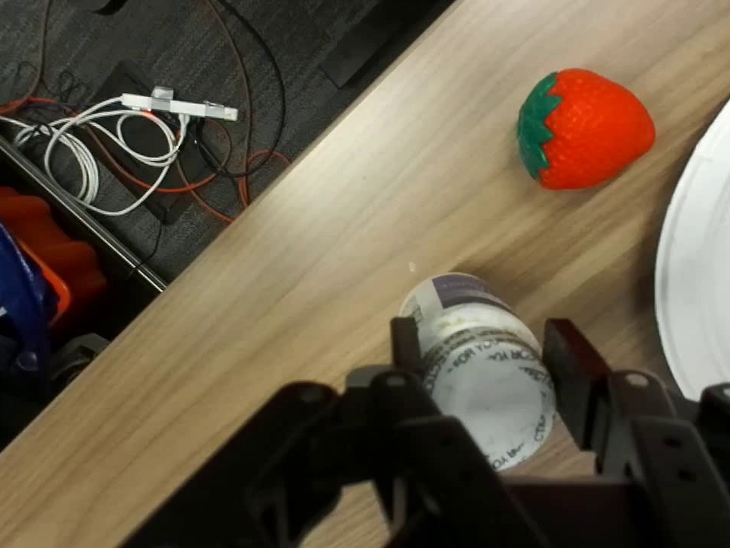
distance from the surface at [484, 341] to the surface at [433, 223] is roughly 11.6 centimeters
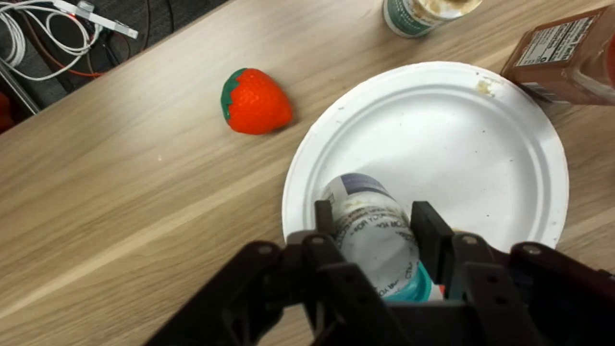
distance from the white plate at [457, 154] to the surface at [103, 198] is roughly 28.6 centimeters
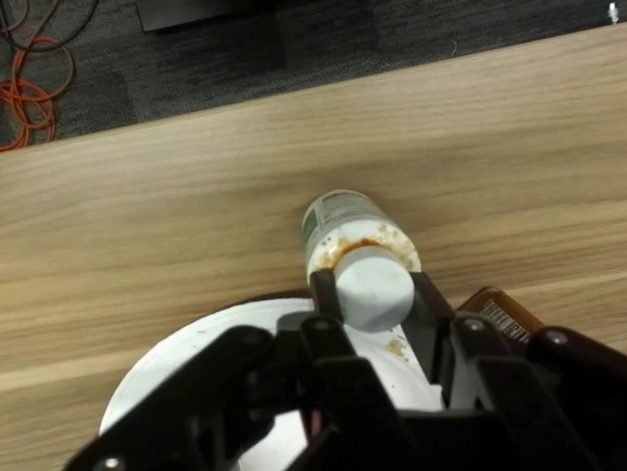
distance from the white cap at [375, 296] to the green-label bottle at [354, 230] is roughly 2.8 centimeters
